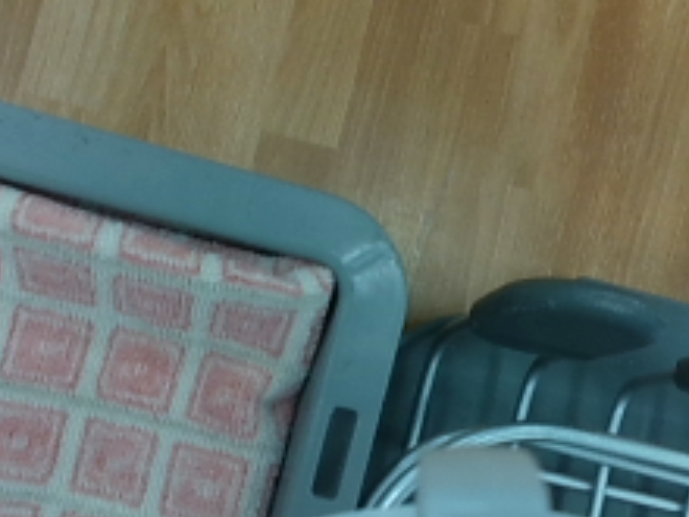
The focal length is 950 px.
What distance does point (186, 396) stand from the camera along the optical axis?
23.0cm

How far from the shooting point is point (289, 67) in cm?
34.0

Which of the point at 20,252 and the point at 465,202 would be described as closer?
the point at 20,252

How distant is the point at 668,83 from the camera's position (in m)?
0.357

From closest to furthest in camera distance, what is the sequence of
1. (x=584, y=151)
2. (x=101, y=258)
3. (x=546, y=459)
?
(x=101, y=258)
(x=546, y=459)
(x=584, y=151)

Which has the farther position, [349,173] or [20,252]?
[349,173]

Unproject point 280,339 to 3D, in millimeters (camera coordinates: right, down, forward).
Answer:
(-15, 19, 224)

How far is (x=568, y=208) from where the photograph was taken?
1.145ft

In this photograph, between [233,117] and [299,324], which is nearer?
[299,324]

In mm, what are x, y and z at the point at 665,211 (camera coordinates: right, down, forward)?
(120, -18, 353)

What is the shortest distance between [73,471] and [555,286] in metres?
0.120

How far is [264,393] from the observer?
226mm

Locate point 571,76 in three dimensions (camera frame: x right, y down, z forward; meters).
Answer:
(0.084, -0.067, 0.352)

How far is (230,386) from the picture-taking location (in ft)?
0.742

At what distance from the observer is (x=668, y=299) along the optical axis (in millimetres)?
329

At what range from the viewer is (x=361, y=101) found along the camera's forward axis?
342mm

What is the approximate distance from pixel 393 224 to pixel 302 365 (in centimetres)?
12.3

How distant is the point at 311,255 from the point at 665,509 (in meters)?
0.173

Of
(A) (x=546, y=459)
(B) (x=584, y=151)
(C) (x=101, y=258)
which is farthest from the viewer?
(B) (x=584, y=151)

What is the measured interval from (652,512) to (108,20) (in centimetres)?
24.8

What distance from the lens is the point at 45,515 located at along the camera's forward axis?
0.228 m

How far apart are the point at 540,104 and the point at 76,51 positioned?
0.164 meters

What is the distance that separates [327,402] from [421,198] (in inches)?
5.51
